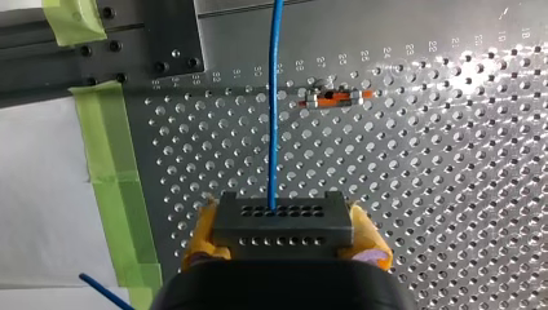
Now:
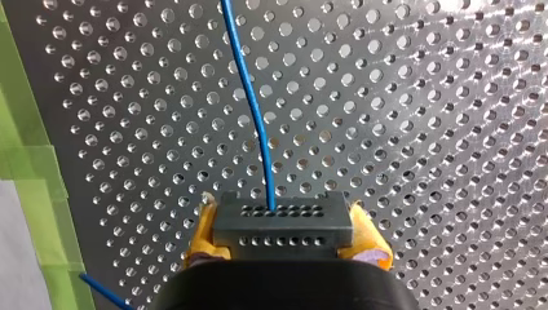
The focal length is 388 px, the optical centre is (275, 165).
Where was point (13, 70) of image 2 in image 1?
[139, 212]
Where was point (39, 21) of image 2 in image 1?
[162, 181]
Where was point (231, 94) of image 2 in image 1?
hidden
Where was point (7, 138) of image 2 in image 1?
[127, 258]
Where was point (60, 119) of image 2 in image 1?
[168, 246]
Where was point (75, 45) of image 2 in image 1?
[185, 197]
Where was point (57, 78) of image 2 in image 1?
[169, 218]
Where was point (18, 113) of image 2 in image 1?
[138, 240]
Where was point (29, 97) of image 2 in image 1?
[147, 230]
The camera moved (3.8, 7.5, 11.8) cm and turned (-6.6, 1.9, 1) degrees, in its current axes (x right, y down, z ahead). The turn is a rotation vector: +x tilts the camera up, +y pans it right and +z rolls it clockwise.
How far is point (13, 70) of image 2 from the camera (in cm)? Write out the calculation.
Same point in image 1: (139, 212)
Lens distortion: small
With the camera's turn undone = (139, 212) rotated by (6.6, -1.9, -1) degrees = (126, 170)
Parallax in x = 126 - 13 = 113 px
Pixels from centre = 126 - 275 = -149 px
Depth = (focal length * move right - pixels from centre * move ahead) / parallax = (388 * 3.8 - (-149) * 11.8) / 113 = (1474.4 - (-1758.2)) / 113 = 3232.6 / 113 = 28.6 cm
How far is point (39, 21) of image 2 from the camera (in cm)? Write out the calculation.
Same point in image 1: (162, 181)
Lens distortion: small
With the camera's turn undone = (162, 181) rotated by (6.6, -1.9, -1) degrees = (148, 138)
Parallax in y = 138 - 21 = 117 px
Pixels from centre = 138 - 165 = -27 px
Depth = (focal length * move down - pixels from centre * move ahead) / parallax = (388 * 7.5 - (-27) * 11.8) / 117 = (2910 - (-318.6)) / 117 = 3228.6 / 117 = 27.6 cm
